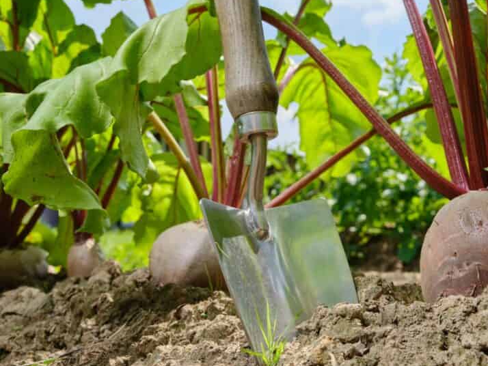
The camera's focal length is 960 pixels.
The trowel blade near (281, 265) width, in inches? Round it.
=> ~4 in
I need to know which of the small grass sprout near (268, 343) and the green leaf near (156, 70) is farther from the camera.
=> the green leaf
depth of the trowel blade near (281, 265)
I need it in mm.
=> ~598 mm
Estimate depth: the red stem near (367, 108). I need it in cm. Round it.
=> ~66 cm
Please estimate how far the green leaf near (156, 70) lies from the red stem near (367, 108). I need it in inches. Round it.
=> ~6 in
